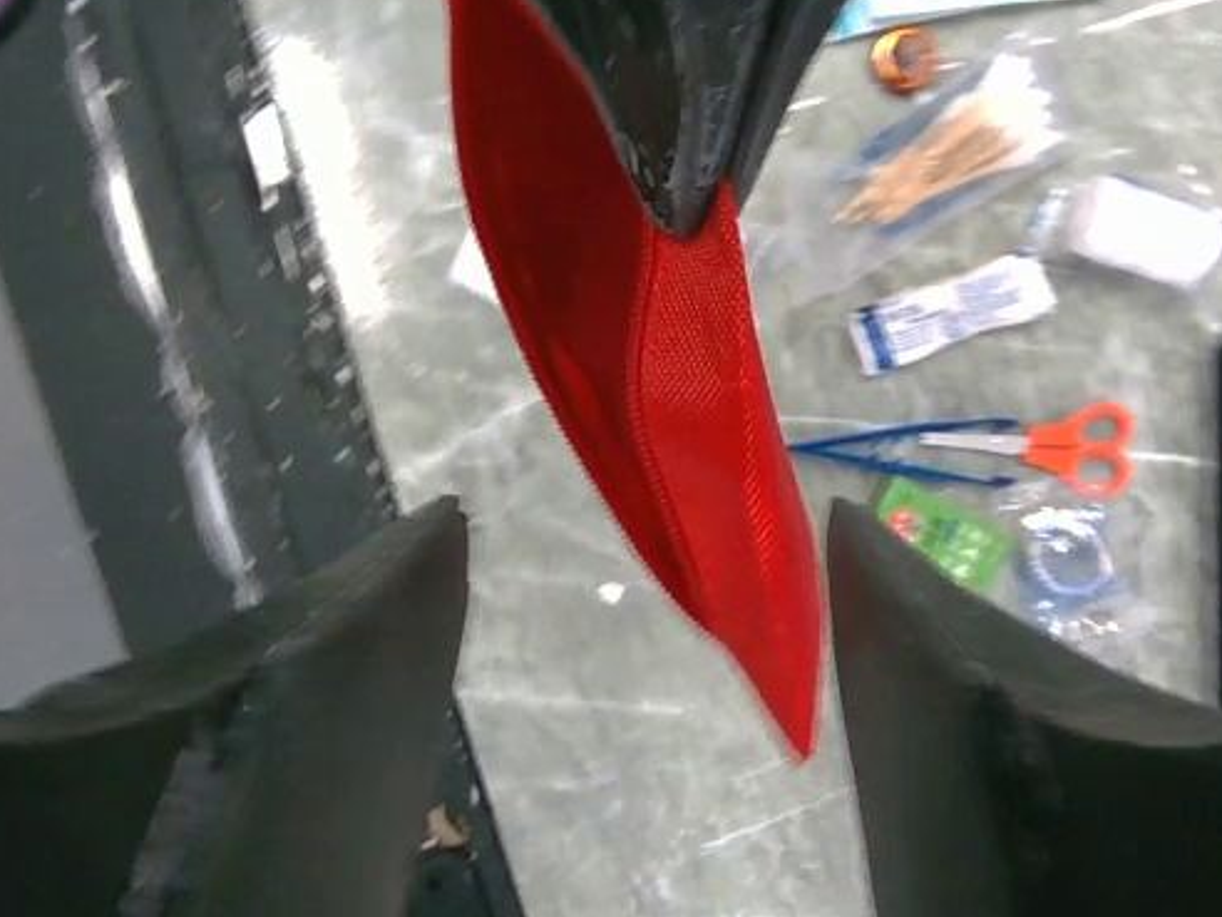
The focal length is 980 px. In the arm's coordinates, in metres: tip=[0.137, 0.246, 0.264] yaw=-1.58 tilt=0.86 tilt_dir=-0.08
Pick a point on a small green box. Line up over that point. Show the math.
Small green box: at (967, 545)
Where the gripper would land: (640, 501)
Error right in the image ≈ 0.139 m
Error up in the image ≈ -0.047 m
Image right, in the arm's axes = (cos(yaw), sin(yaw)) = (cos(-1.58), sin(-1.58)) = (-0.009, -1.000)
Image up, in the arm's axes = (-sin(yaw), cos(yaw)) = (1.000, -0.009)
Move = error right × image right + error up × image up = 0.139 × (-0.009, -1.000) + (-0.047) × (1.000, -0.009) = (-0.048, -0.139) m
Target = tip + move = (0.137, 0.246) + (-0.048, -0.139) = (0.089, 0.107) m
Distance to move = √((-0.048)² + (-0.139)²) = 0.147 m
Lined up to begin with (within 0.02 m)? 0.147 ≥ 0.02, so no
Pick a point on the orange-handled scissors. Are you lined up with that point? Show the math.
Orange-handled scissors: at (1076, 451)
Where the gripper would land: (640, 501)
Error right in the image ≈ 0.192 m
Error up in the image ≈ -0.009 m (measured in the arm's xy plane; from this camera angle, the point appears above the landing spot)
Image right, in the arm's axes = (cos(yaw), sin(yaw)) = (cos(-1.58), sin(-1.58)) = (-0.009, -1.000)
Image up, in the arm's axes = (-sin(yaw), cos(yaw)) = (1.000, -0.009)
Move = error right × image right + error up × image up = 0.192 × (-0.009, -1.000) + (-0.009) × (1.000, -0.009) = (-0.011, -0.192) m
Target = tip + move = (0.137, 0.246) + (-0.011, -0.192) = (0.126, 0.054) m
Distance to move = √((-0.011)² + (-0.192)²) = 0.192 m
Lined up (within 0.02 m)? 0.192 ≥ 0.02, so no
